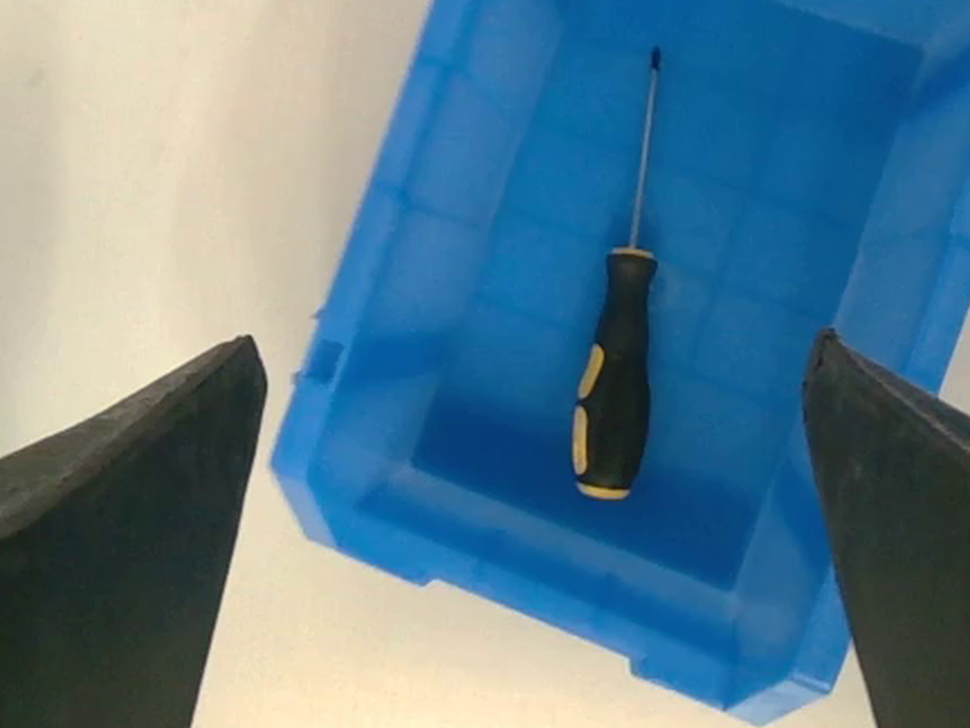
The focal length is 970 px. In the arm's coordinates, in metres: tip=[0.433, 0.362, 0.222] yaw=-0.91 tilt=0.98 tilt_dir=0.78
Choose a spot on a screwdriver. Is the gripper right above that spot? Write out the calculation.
Screwdriver: at (614, 387)
Going straight down, the gripper lands at: (622, 342)
Gap right in the image: about -0.003 m
Gap up in the image: about -0.015 m
Image right, in the arm's axes = (cos(yaw), sin(yaw)) = (cos(-0.91), sin(-0.91)) = (0.614, -0.790)
Image up, in the arm's axes = (-sin(yaw), cos(yaw)) = (0.790, 0.614)
Move = gap right * image right + gap up * image up = -0.003 * (0.614, -0.790) + (-0.015) * (0.790, 0.614) = (-0.014, -0.007) m
New position = tip + move = (0.433, 0.362) + (-0.014, -0.007) = (0.419, 0.355) m
Length of the move = sqrt((-0.014)^2 + (-0.007)^2) = 0.016 m
Lined up (within 0.02 m)? 0.016 < 0.02, so yes
